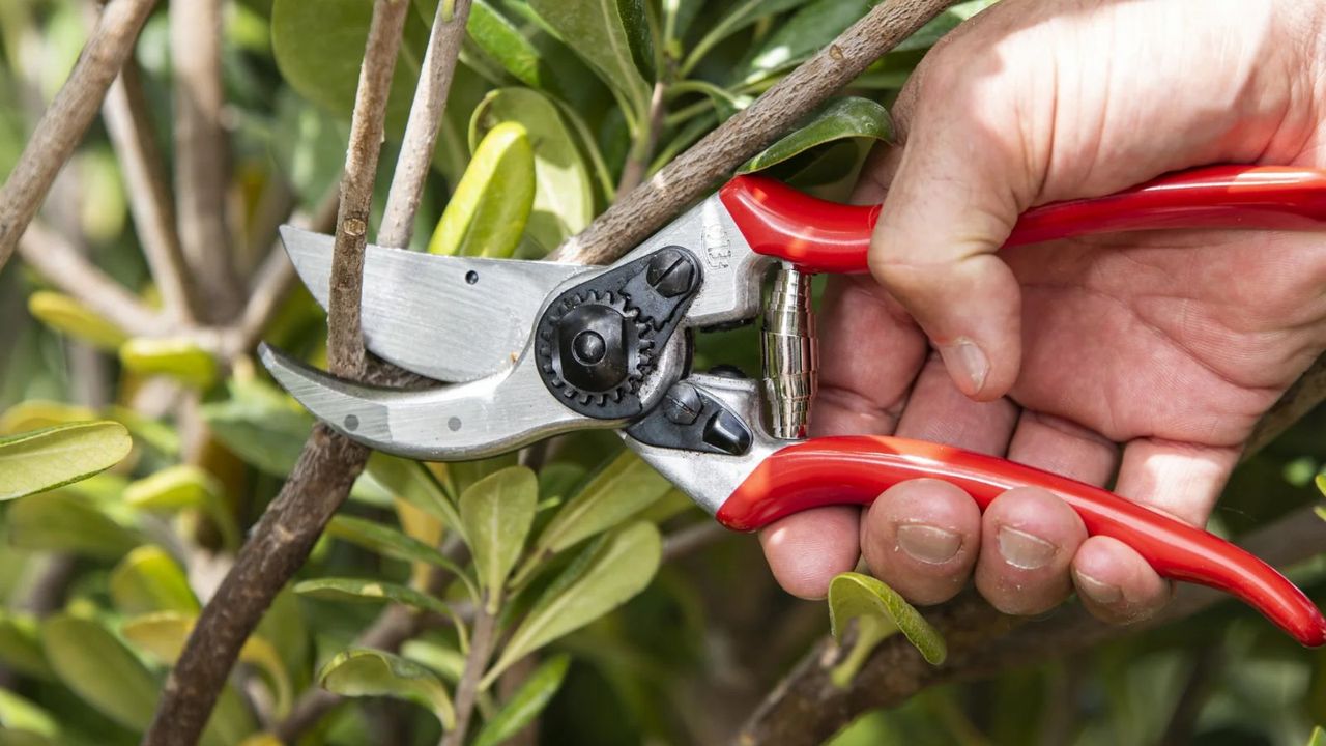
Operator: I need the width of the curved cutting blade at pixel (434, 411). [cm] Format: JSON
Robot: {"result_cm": 1.4}
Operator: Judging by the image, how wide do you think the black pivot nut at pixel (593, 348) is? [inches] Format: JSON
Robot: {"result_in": 0.7}
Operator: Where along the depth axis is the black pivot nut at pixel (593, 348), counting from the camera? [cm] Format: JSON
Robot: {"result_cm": 36.6}
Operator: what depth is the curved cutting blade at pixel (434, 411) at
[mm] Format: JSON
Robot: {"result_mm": 367}
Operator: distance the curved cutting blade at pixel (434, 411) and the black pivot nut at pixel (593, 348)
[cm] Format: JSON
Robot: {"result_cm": 3.4}
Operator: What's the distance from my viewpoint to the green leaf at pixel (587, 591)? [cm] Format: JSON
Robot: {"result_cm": 38.8}
